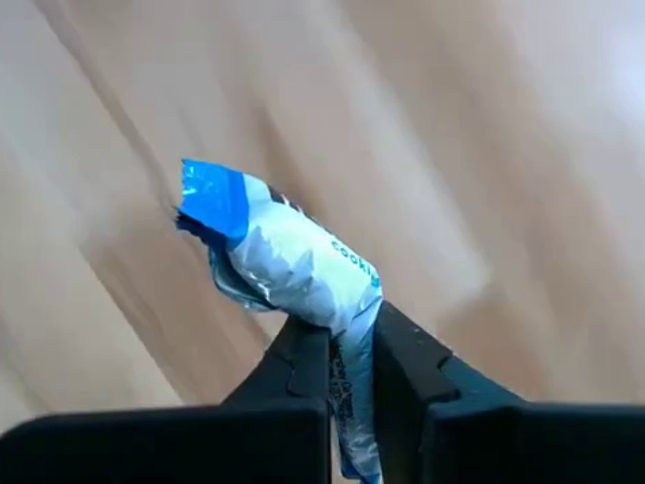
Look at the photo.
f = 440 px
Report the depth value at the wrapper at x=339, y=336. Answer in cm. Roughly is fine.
As far as I can tell, the wrapper at x=339, y=336 is 8 centimeters from the camera.
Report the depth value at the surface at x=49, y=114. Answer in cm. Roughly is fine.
As far as I can tell, the surface at x=49, y=114 is 16 centimeters from the camera.
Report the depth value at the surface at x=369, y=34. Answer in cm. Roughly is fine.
As far as I can tell, the surface at x=369, y=34 is 17 centimeters from the camera.
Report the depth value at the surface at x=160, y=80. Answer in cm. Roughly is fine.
As far as I can tell, the surface at x=160, y=80 is 17 centimeters from the camera.
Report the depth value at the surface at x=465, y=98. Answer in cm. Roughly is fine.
As far as I can tell, the surface at x=465, y=98 is 18 centimeters from the camera.
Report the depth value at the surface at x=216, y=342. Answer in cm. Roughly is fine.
As far as I can tell, the surface at x=216, y=342 is 17 centimeters from the camera.
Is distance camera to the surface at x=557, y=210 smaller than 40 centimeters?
Yep
